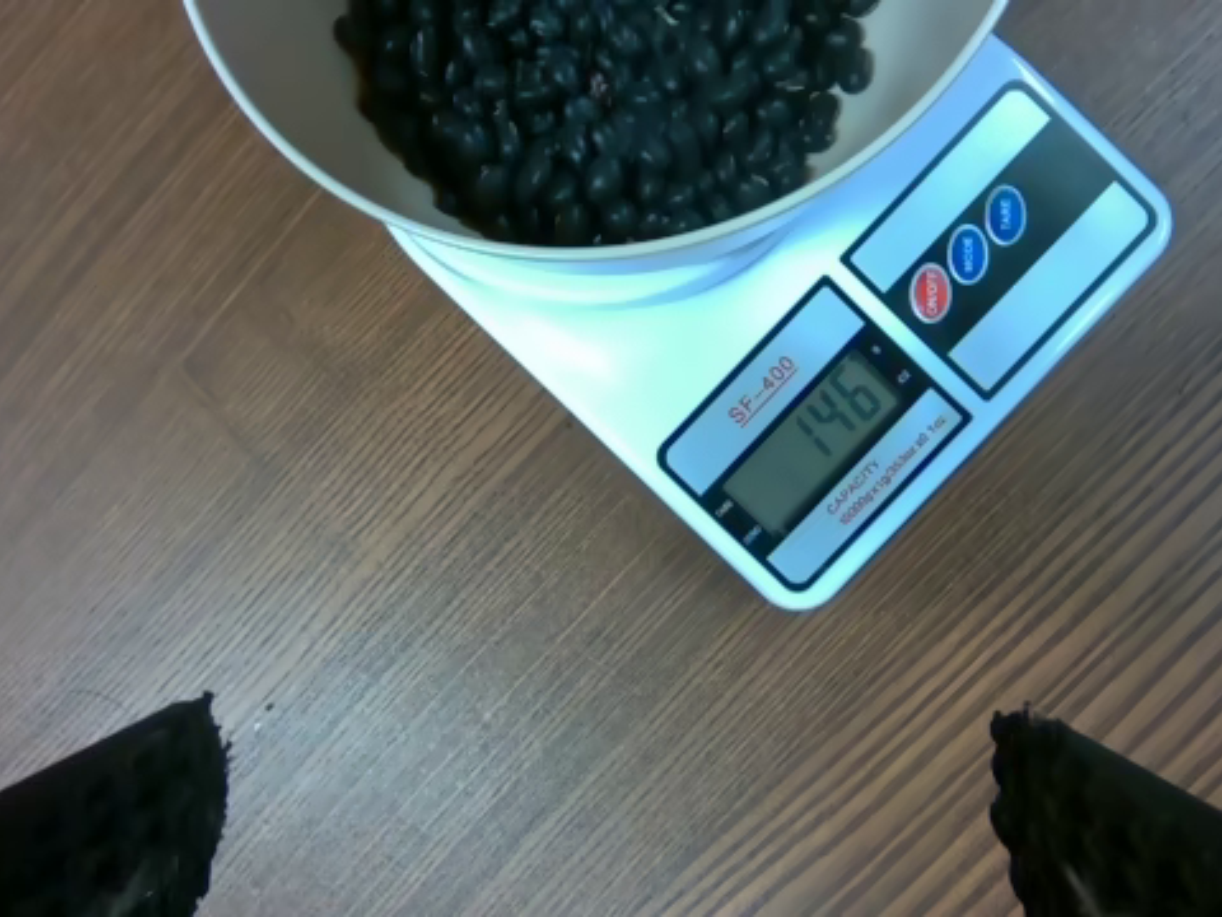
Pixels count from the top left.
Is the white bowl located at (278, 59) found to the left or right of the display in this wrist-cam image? Left.
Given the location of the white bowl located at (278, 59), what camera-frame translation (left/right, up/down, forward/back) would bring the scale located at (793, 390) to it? Left: 12.0 centimetres, up: 6.8 centimetres, back: 4.5 centimetres.
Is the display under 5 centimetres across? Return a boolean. True
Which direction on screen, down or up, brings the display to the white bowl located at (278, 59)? Up.
